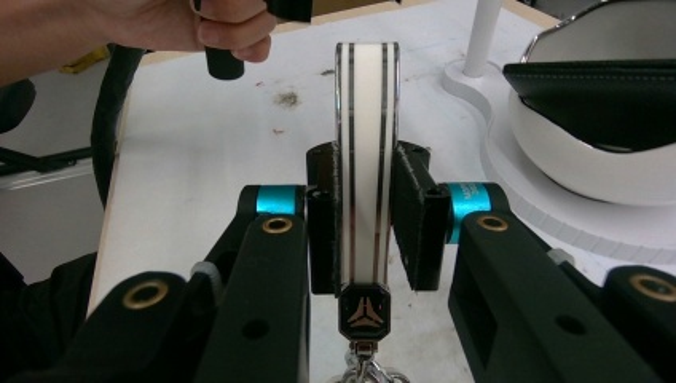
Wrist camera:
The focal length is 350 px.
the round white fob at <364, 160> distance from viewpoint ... 10.1cm
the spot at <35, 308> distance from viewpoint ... 30.9cm
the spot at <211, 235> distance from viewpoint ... 24.7cm
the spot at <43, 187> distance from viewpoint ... 125.3cm
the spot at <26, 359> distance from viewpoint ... 28.5cm
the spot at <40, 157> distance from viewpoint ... 139.2cm
